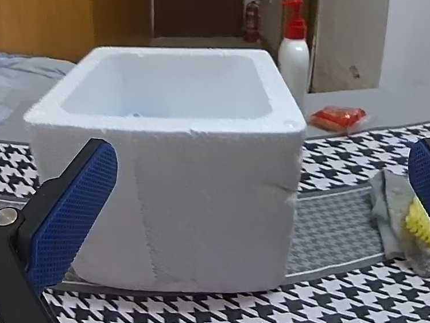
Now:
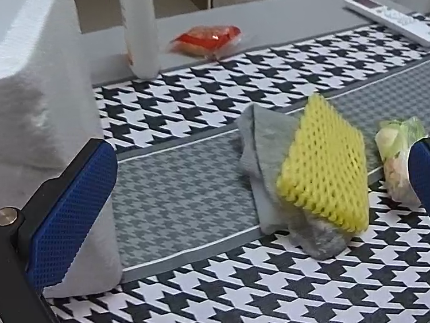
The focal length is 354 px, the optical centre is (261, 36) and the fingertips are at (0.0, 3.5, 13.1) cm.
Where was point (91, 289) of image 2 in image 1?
[256, 288]
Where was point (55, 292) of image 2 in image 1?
[225, 289]
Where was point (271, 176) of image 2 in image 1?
[395, 218]
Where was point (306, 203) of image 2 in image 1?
[422, 234]
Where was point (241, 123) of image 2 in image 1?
[374, 183]
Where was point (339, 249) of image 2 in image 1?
out of view
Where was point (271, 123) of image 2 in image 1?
[397, 183]
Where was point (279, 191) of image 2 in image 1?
[407, 225]
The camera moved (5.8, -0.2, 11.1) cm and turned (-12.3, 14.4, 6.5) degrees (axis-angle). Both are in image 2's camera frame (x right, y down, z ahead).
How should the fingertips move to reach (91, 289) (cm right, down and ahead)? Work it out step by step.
In image 1: (256, 288)
Lens distortion: too large to triangulate
Depth by eye ≈ 15.3 cm
Right of the camera ≈ -10.2 cm
Down from the camera ≈ 15.1 cm
Offset = (right, down, depth) − fingertips = (-10.2, 15.1, 15.3) − (0.0, 3.5, 13.1) = (-10.2, 11.6, 2.2) cm
Would closing now pinch that exact spot? no
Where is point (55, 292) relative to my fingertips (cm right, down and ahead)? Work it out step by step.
In image 1: (225, 289)
Lens distortion: too large to triangulate
Depth by eye ≈ 14.3 cm
Right of the camera ≈ -12.4 cm
Down from the camera ≈ 15.3 cm
Offset = (right, down, depth) − fingertips = (-12.4, 15.3, 14.3) − (0.0, 3.5, 13.1) = (-12.4, 11.8, 1.2) cm
Would closing now pinch that exact spot? no
